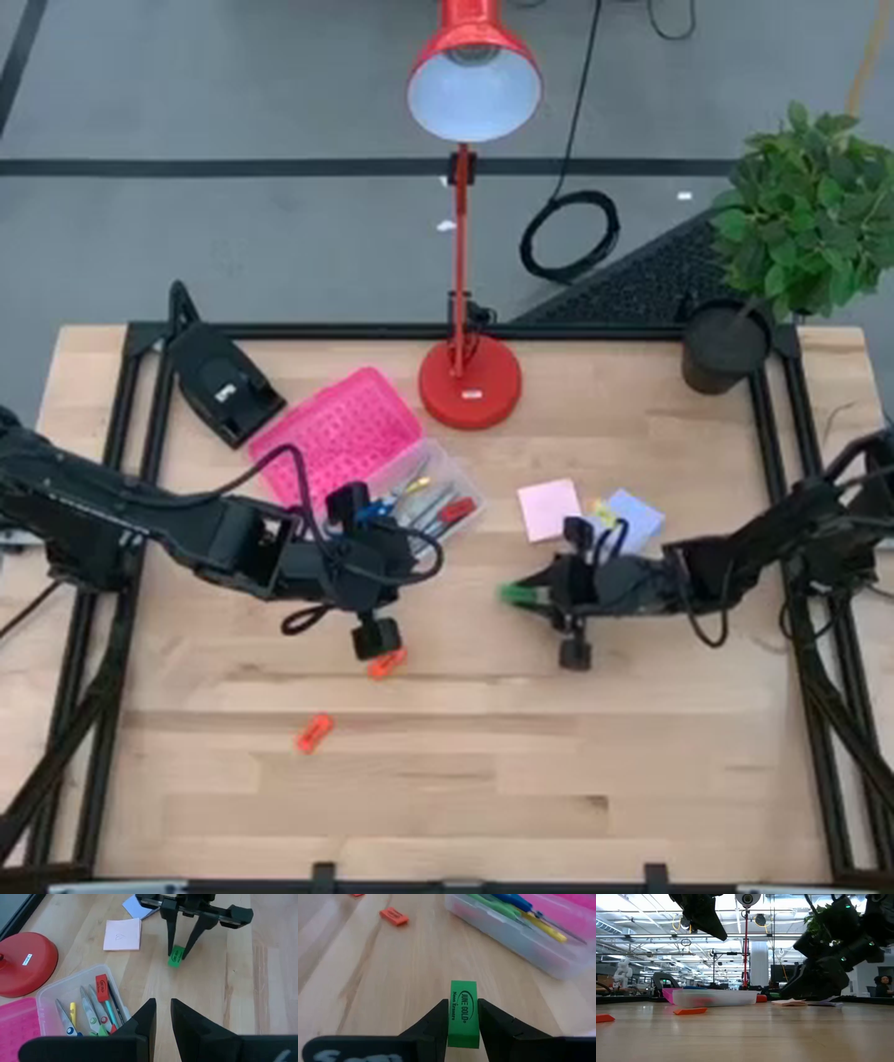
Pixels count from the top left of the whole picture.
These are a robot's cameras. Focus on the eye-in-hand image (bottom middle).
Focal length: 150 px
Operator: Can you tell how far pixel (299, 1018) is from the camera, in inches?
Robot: Around 5 inches.
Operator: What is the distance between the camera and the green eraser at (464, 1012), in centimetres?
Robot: Around 10 centimetres.
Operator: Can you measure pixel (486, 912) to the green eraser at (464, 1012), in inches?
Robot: Around 6 inches.
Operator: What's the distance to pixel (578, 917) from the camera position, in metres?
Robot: Around 0.22 metres.
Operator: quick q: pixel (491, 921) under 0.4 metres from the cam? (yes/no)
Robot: Yes.
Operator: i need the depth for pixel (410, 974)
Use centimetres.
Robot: Around 16 centimetres.
